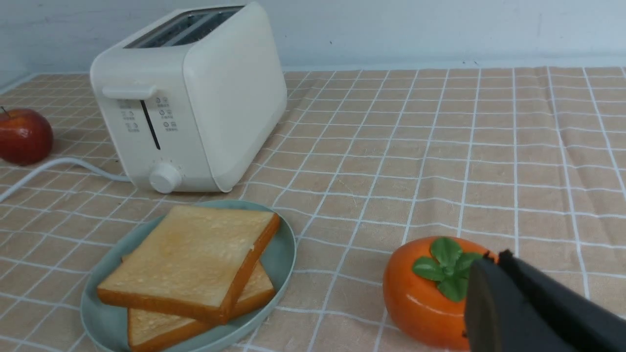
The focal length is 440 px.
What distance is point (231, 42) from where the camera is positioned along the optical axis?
48.2 cm

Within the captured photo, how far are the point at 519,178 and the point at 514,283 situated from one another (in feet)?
1.34

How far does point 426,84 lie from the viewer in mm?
698

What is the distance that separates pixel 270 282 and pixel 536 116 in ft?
1.34

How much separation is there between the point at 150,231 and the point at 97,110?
46.6 cm

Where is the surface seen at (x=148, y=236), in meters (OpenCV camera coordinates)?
(-0.161, 0.049, 0.414)

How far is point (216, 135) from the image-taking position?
1.511 feet

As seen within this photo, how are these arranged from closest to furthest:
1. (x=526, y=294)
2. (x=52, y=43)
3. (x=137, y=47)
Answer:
(x=526, y=294) → (x=137, y=47) → (x=52, y=43)

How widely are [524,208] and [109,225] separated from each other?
445 millimetres

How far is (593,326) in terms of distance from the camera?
8.1 cm

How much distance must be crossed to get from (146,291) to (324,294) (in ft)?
0.47

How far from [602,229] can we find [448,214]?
5.14 inches

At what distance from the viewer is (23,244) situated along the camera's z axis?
499 mm

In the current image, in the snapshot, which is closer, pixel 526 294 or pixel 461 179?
pixel 526 294

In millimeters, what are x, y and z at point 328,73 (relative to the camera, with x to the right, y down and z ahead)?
(11, -201, 802)

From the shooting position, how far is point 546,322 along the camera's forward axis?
84mm

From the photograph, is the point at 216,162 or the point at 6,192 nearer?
the point at 216,162

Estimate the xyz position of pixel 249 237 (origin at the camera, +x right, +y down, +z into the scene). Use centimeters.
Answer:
(-6.5, 4.8, 39.6)

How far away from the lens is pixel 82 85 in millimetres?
958

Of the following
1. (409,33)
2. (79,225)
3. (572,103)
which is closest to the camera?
(79,225)

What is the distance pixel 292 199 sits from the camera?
494 millimetres

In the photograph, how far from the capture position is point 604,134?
509 mm

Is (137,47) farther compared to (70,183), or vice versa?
(70,183)
